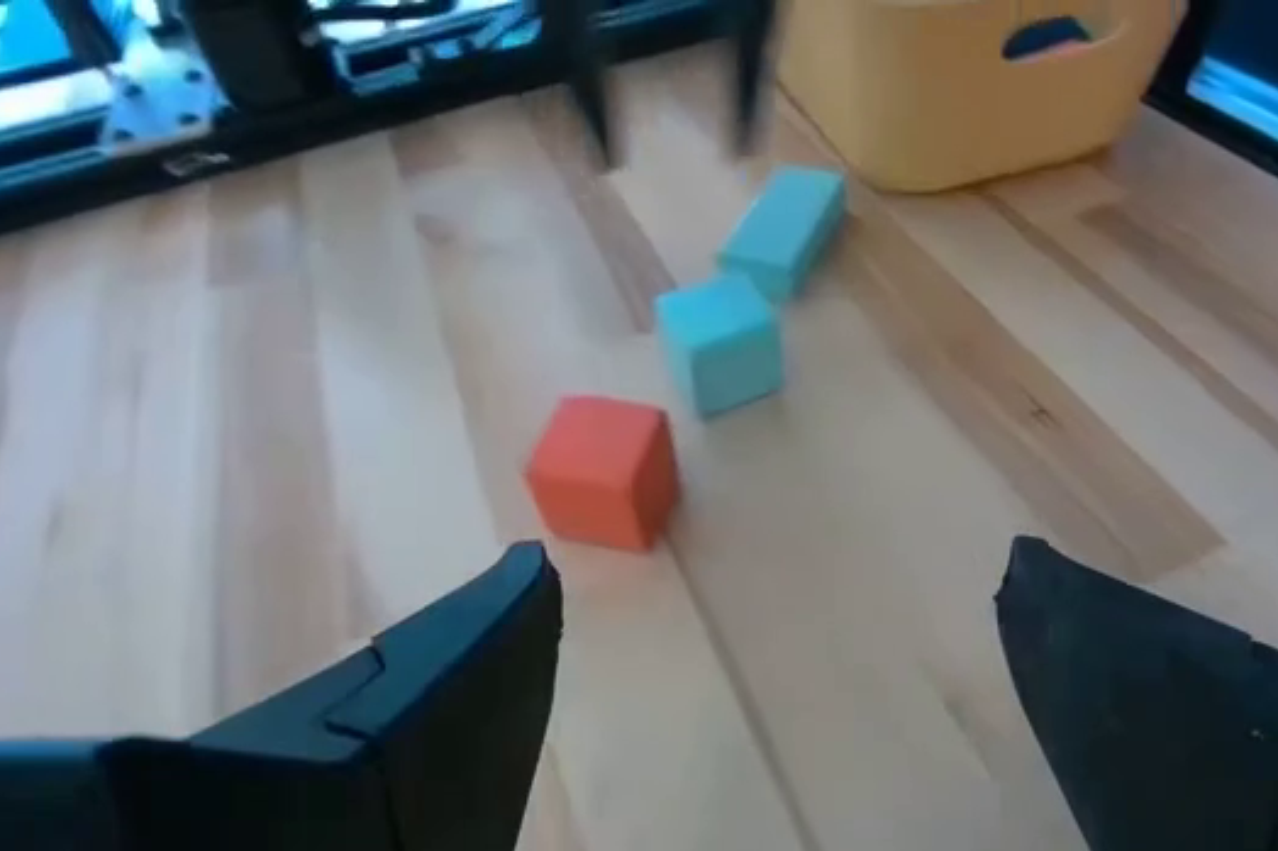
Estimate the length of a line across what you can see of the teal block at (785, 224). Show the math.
Real size ≈ 3.1 cm
Opposite edges: (754, 205), (822, 247)
Apparent size = √((822 - 754)² + (247 - 205)²) = 80 px
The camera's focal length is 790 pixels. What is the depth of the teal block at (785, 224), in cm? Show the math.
Distance from the camera = focal length × real size / apparent size = 790 × 3.1 / 80 = 30.6 cm
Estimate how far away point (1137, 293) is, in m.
0.27
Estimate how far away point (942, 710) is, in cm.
18.3
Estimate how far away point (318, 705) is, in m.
0.06
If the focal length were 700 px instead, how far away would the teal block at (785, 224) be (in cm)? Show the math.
Distance from the camera = focal length × real size / apparent size = 700 × 3.1 / 80 = 27.1 cm
